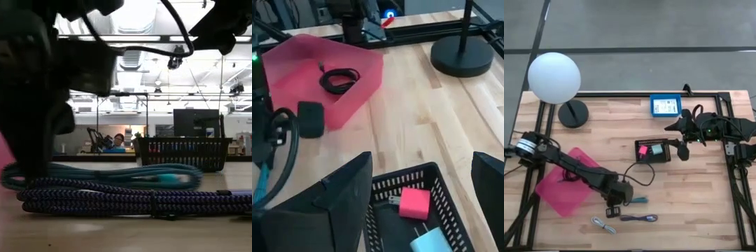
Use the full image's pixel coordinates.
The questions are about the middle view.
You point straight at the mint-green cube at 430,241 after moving 21 millimeters to the right and 174 millimeters down.
